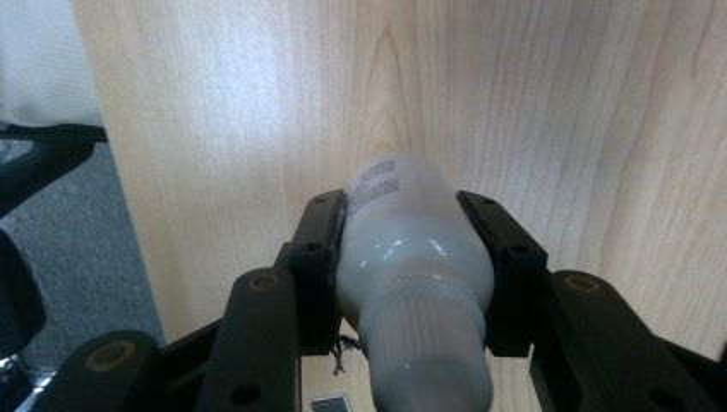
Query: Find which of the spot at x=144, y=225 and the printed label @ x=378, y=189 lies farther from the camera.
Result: the spot at x=144, y=225
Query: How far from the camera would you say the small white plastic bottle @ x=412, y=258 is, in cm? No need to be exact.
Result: The depth is 7 cm.
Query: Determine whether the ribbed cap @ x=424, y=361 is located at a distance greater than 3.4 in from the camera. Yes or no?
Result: no
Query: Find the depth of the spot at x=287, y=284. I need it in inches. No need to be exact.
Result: It's roughly 3 in from the lens.
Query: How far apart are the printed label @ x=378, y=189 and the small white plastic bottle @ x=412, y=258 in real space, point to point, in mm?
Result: That's roughly 23 mm.
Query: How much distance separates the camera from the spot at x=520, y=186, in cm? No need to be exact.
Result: 18 cm, roughly.
